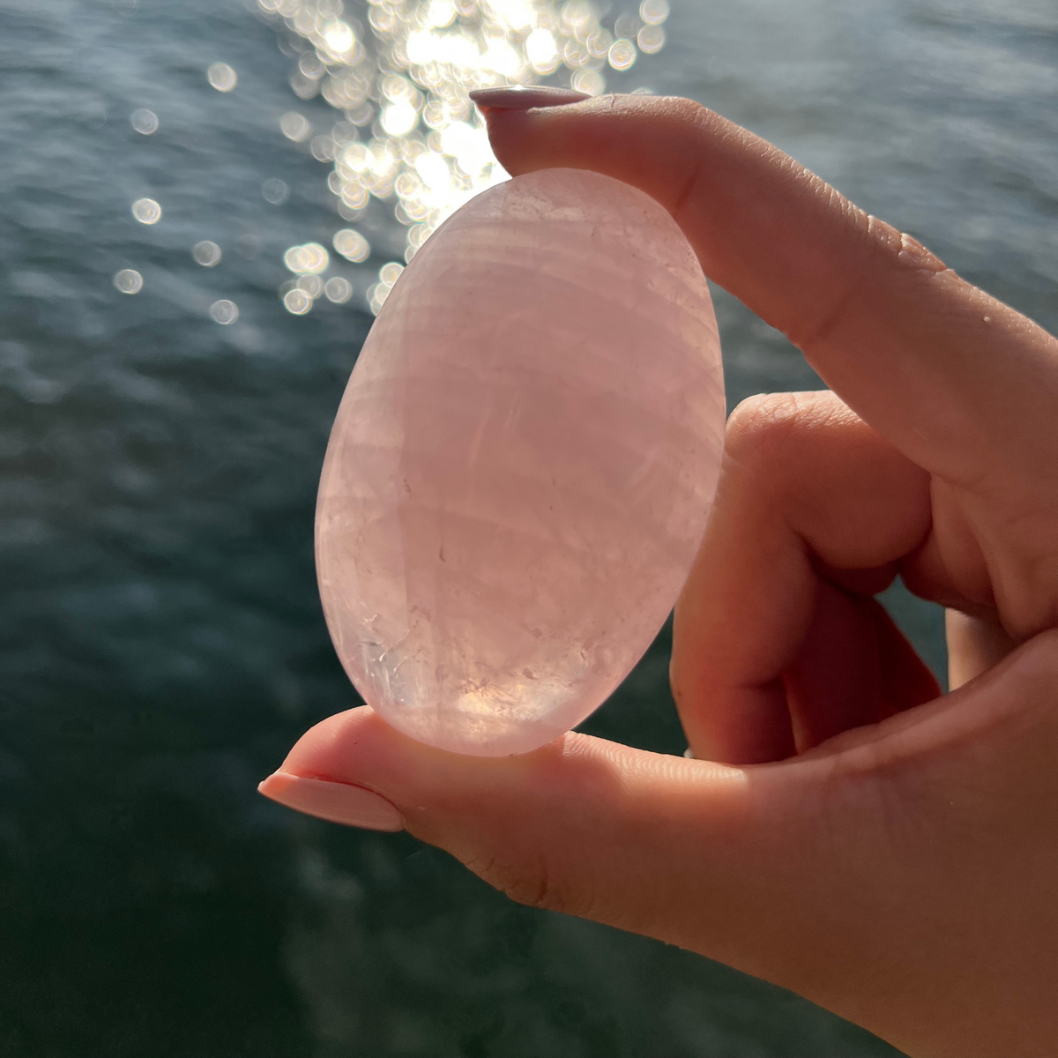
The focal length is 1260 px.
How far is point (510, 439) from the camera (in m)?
0.137
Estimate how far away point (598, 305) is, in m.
0.143
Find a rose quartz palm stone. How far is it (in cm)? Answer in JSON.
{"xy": [519, 465], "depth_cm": 13.7}
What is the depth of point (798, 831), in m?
0.146
